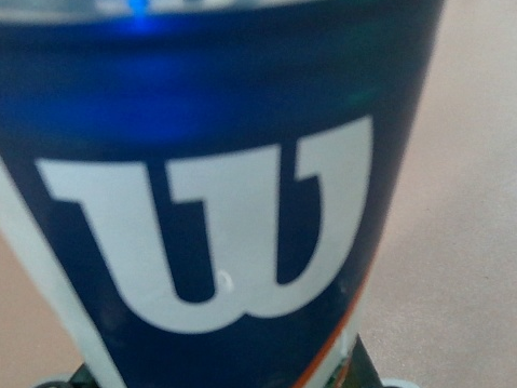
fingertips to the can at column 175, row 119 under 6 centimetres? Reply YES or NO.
NO
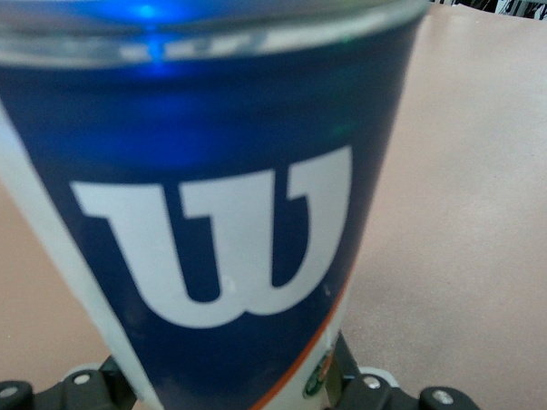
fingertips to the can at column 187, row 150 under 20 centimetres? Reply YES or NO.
YES
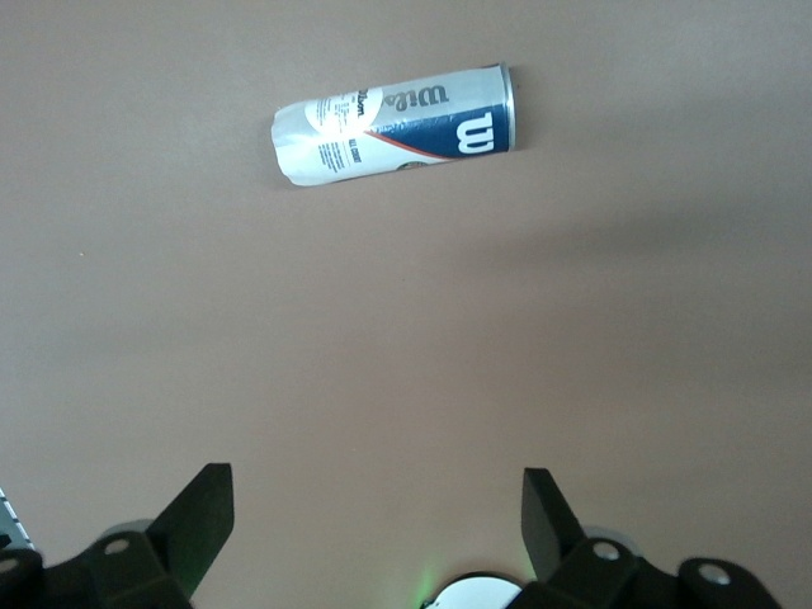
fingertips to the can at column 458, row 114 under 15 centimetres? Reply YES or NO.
NO
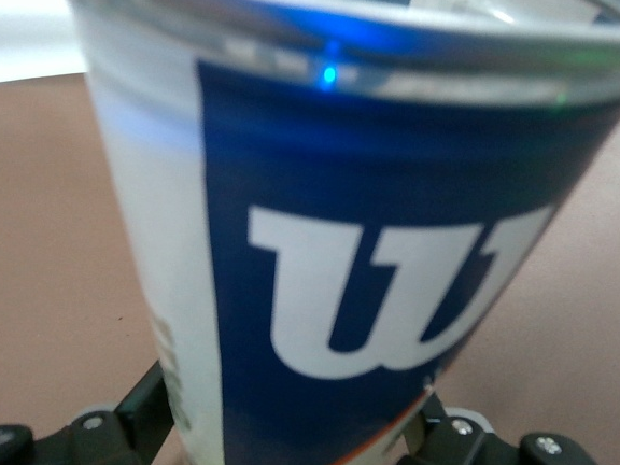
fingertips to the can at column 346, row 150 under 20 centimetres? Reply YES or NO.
YES
